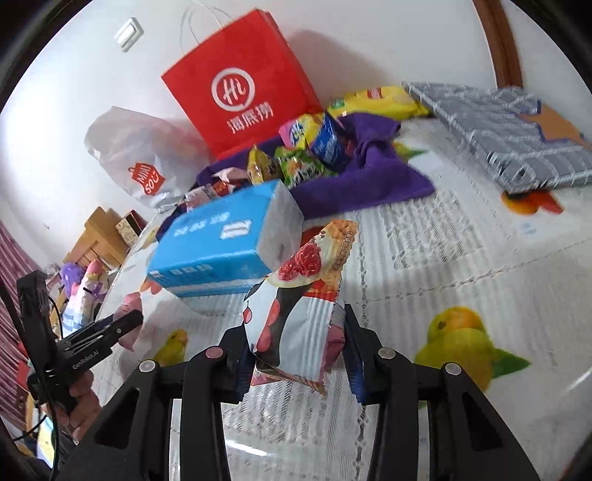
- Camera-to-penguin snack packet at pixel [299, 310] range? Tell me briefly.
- About 0.077 m.
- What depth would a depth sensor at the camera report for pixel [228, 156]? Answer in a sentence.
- It's 0.414 m away.
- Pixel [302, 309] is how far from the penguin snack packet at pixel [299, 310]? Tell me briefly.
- Approximately 0.001 m.
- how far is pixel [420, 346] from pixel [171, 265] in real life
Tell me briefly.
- Approximately 0.208 m.
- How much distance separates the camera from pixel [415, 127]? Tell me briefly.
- Estimated at 0.276 m.
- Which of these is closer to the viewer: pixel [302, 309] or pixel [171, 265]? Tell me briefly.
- Looks like pixel [302, 309].
